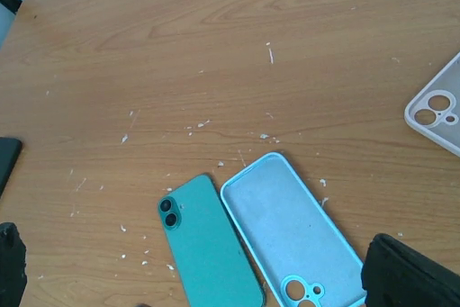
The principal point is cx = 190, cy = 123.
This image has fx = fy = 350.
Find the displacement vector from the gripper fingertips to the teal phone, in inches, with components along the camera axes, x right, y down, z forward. (1.1, 4.9, 9.0)
